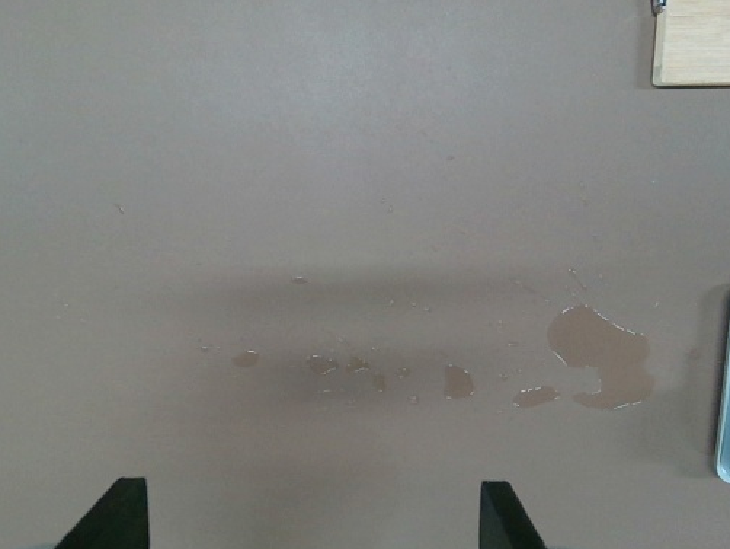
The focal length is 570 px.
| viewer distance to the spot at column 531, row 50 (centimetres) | 49.5 |
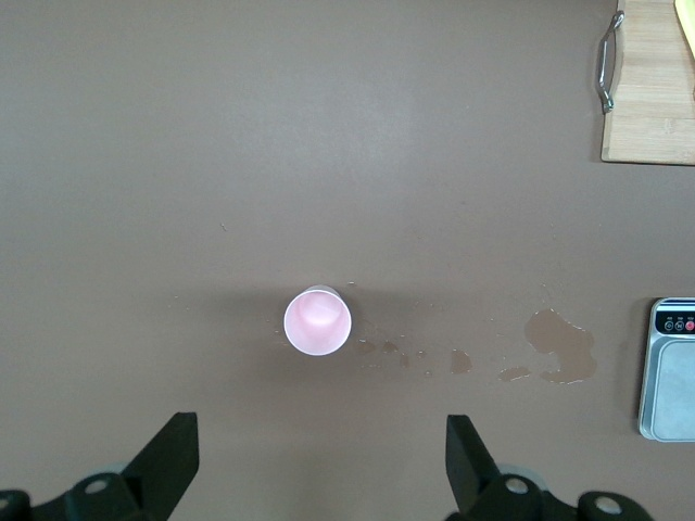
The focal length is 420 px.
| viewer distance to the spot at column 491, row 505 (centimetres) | 9.7 |
